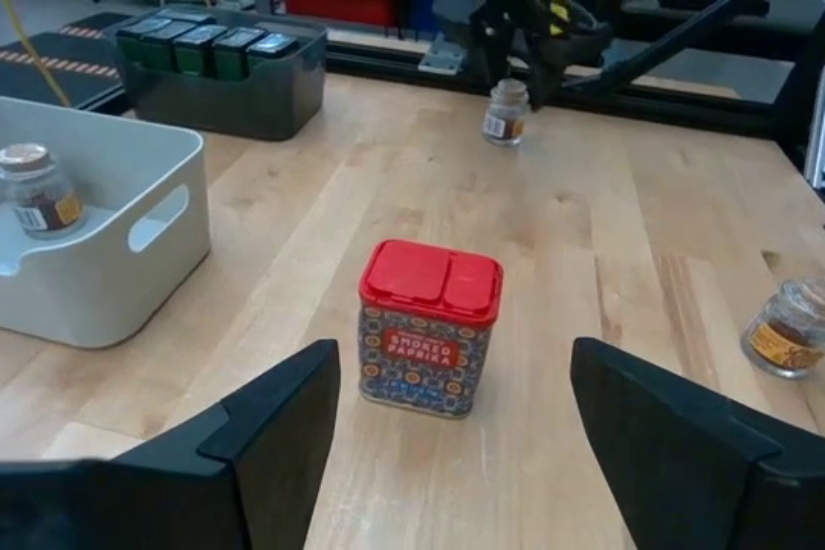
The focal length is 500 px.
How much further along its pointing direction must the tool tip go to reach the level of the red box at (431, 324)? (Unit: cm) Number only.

11.1

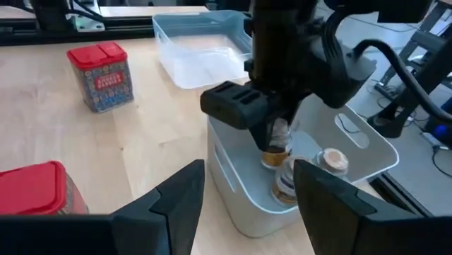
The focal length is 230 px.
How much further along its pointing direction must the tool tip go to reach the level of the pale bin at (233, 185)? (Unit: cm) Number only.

9.3

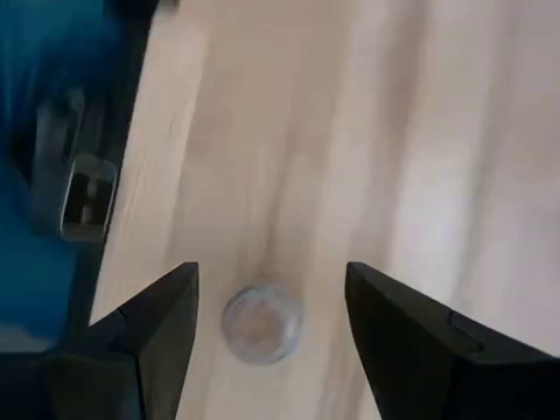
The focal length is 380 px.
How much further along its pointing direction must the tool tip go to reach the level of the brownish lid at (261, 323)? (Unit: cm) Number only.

5.4

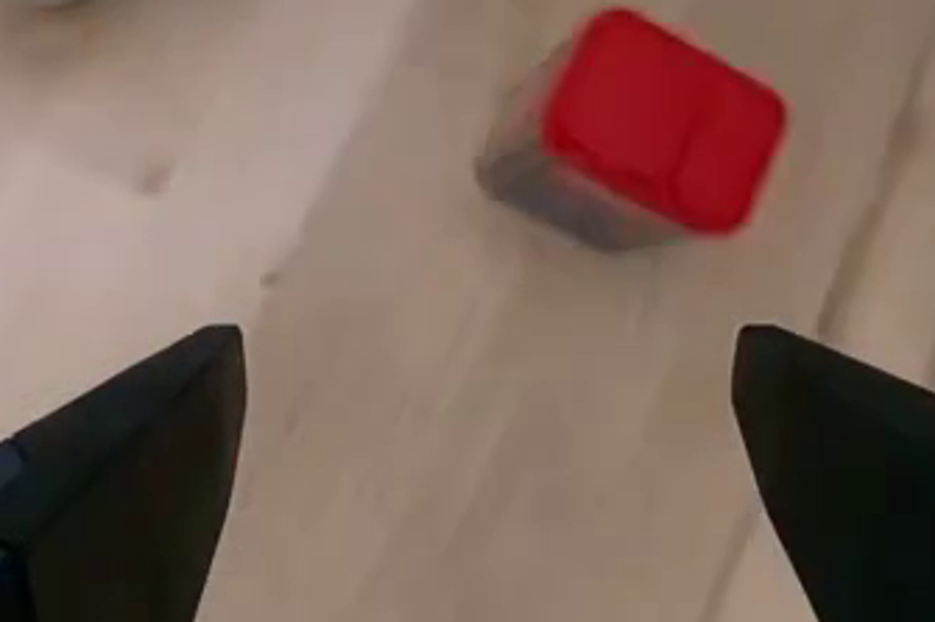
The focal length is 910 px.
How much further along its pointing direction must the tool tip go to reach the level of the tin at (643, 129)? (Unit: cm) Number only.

14.3

